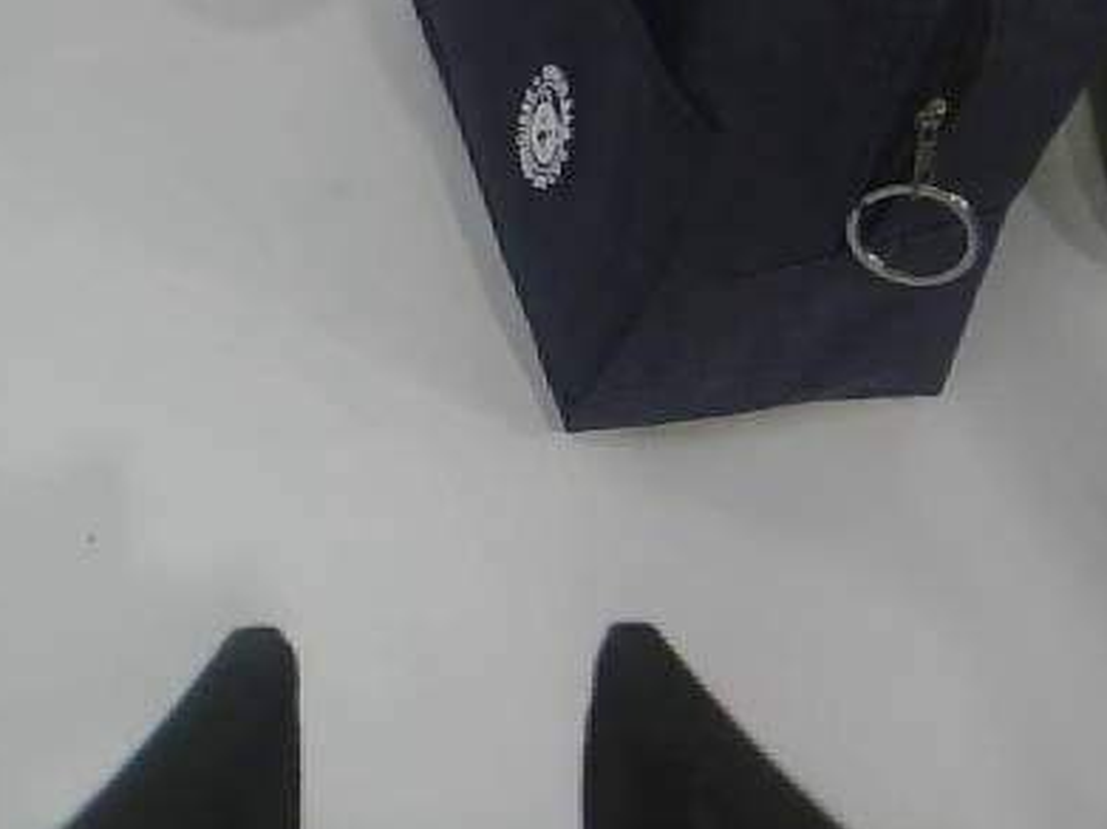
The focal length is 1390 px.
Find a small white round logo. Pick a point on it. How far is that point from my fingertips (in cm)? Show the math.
Where the fingertips would meet: at (441, 726), depth ≈ 12.0 cm
Small white round logo: at (545, 120), depth ≈ 38.1 cm
Ahead = object depth - fingertip depth = 38.1 - 12.0 = 26.1 cm
Right of the fingertips ≈ 3.3 cm
Down from the fingertips ≈ -9.7 cm
Distance = √(ahead² + right² + down²) = √(26.1² + 3.3² + (-9.7)²) = 28.0 cm
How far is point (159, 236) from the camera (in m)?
0.427
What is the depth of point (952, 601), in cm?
37.4
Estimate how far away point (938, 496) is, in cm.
39.3
